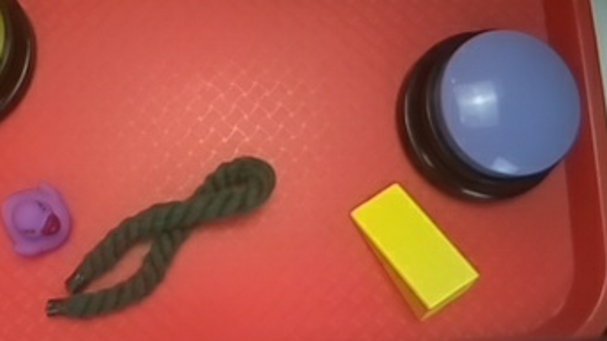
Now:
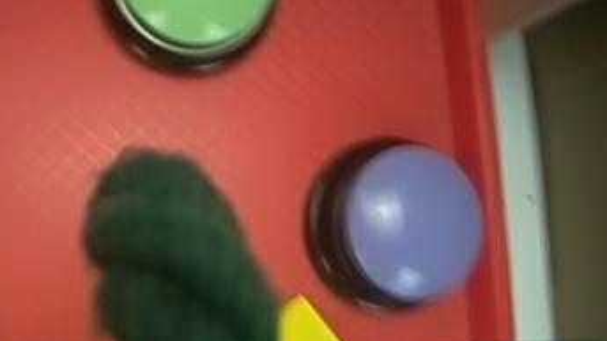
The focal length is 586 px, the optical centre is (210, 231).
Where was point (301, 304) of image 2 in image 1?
[397, 193]
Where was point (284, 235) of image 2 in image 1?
[377, 128]
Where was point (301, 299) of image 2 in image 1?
[396, 188]
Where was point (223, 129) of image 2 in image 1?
[319, 28]
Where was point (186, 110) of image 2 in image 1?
[283, 10]
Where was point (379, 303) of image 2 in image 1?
[475, 189]
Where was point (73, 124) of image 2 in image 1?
[179, 23]
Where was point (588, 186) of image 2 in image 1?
out of view
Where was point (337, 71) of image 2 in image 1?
out of view
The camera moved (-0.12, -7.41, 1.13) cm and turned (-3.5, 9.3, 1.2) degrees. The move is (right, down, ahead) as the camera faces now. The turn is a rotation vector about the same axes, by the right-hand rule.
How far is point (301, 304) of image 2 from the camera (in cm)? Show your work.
Match in image 1: (397, 193)
Lens distortion: small
Corrected for the turn = (397, 193) rotated by (3.5, -9.3, -1.2) degrees = (296, 156)
Parallax in y = 156 − 304 = -148 px
Pixels from centre = 156 − 231 = -75 px
Depth = (focal length × move down − pixels from centre × move ahead) ÷ parallax = (586 × (-7.41) − (-75) × 1.13) ÷ (-148) = (-4342.26 − (-84.75)) ÷ (-148) = -4257.51 ÷ (-148) = 28.8 cm
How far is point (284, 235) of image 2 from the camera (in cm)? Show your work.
Match in image 1: (377, 128)
Lens distortion: small
Corrected for the turn = (377, 128) rotated by (3.5, -9.3, -1.2) degrees = (277, 92)
Parallax in y = 92 − 235 = -143 px
Pixels from centre = 92 − 231 = -139 px
Depth = (focal length × move down − pixels from centre × move ahead) ÷ parallax = (586 × (-7.41) − (-139) × 1.13) ÷ (-143) = (-4342.26 − (-157.07)) ÷ (-143) = -4185.19 ÷ (-143) = 29.3 cm
